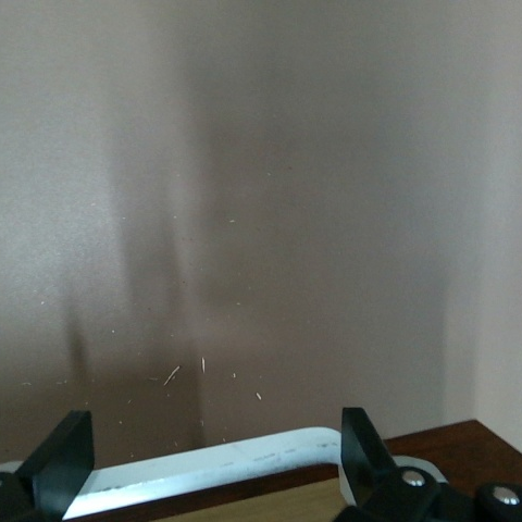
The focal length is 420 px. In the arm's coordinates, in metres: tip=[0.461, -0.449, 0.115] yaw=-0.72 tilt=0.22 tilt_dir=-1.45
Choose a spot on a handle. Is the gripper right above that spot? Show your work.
Handle: pixel (218, 465)
Going straight down, the gripper lands at: (217, 425)
Gap right in the image ≈ -0.001 m
Gap up in the image ≈ -0.005 m
Image right, in the arm's axes = (cos(yaw), sin(yaw)) = (cos(-0.72), sin(-0.72)) = (0.752, -0.659)
Image up, in the arm's axes = (-sin(yaw), cos(yaw)) = (0.659, 0.752)
Move = gap right × image right + gap up × image up = -0.001 × (0.752, -0.659) + (-0.005) × (0.659, 0.752) = (-0.004, -0.003) m
Goal = tip + move = (0.461, -0.449) + (-0.004, -0.003) = (0.457, -0.452) m
Length of the move = √((-0.004)² + (-0.003)²) = 0.005 m
Lined up (within 0.02 m)? 0.005 < 0.02, so yes
